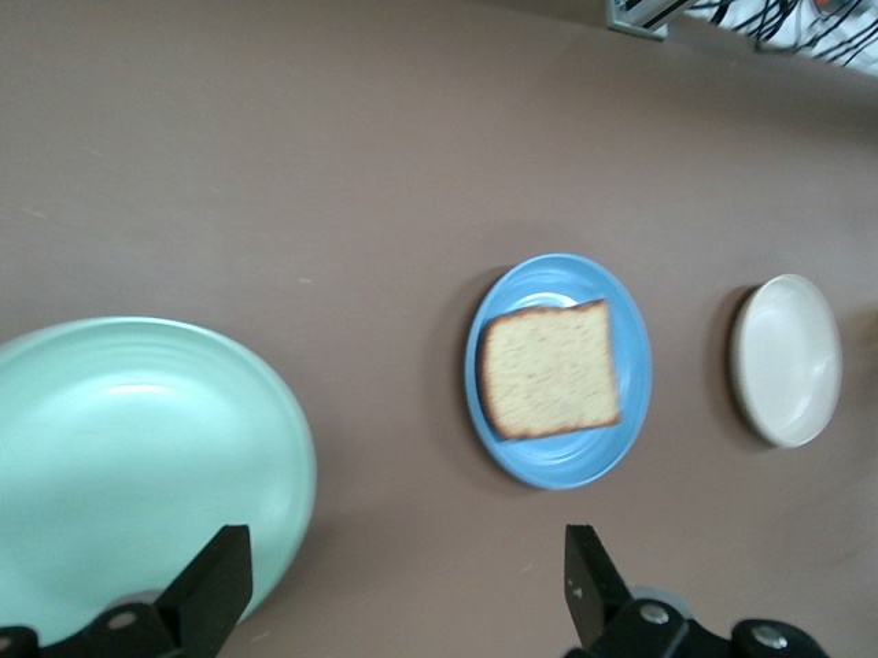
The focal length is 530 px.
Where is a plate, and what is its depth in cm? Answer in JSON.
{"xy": [571, 459], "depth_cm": 46.2}
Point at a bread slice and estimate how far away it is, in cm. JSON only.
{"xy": [546, 373], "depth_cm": 43.8}
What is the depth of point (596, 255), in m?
0.507
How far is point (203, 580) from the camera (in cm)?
12.0
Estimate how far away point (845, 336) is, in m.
0.729
